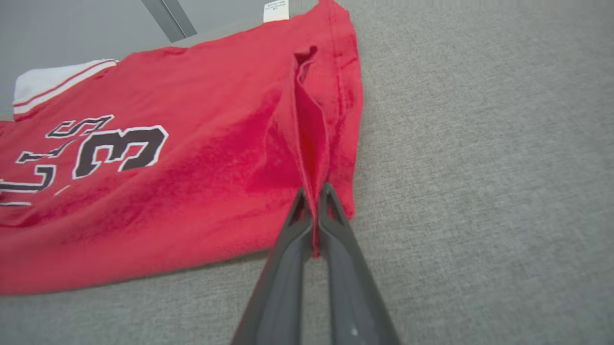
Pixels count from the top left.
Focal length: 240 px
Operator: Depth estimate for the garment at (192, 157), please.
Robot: about 136 mm
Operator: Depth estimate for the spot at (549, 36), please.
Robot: about 149 mm
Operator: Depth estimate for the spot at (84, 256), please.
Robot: about 127 mm
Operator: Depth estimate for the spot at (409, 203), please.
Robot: about 110 mm
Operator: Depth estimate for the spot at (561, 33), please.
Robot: about 148 mm
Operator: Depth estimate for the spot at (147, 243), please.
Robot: about 123 mm
